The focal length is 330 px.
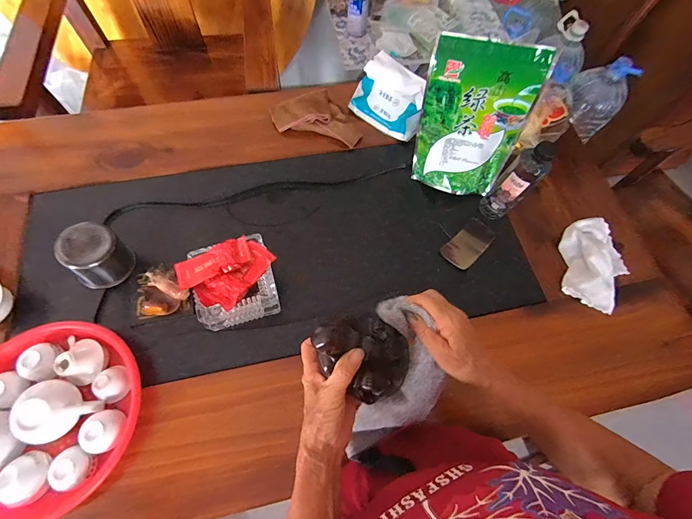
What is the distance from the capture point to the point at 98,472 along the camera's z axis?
45.2cm

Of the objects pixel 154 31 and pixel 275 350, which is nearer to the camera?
pixel 275 350

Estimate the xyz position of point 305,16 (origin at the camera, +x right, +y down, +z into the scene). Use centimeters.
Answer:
(-16.6, -98.4, 133.5)

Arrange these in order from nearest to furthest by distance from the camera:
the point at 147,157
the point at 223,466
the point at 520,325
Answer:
the point at 223,466 < the point at 520,325 < the point at 147,157

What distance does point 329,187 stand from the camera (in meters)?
0.67

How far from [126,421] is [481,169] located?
71.0cm

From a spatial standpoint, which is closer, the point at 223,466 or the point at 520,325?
the point at 223,466

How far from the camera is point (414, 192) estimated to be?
66.0 cm

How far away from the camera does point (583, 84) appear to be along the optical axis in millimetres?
1237

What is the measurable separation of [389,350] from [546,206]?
487 mm

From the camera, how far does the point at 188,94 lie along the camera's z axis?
116.2 cm

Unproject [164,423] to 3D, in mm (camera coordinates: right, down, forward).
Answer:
(-271, 244, 492)

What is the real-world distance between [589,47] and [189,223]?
163.0 centimetres

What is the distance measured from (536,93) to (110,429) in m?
0.78

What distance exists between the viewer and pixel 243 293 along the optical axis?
500mm

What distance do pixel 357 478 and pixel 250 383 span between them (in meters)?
0.21

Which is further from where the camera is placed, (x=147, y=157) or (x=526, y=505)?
(x=147, y=157)

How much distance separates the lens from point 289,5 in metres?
1.30

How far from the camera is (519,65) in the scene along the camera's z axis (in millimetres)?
486

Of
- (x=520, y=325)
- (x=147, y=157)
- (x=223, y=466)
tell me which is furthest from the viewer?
(x=147, y=157)

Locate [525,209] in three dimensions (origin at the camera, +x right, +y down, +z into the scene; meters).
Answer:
(0.347, -0.097, 0.636)

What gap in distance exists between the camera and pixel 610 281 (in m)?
0.59

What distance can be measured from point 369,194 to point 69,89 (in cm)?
152.0
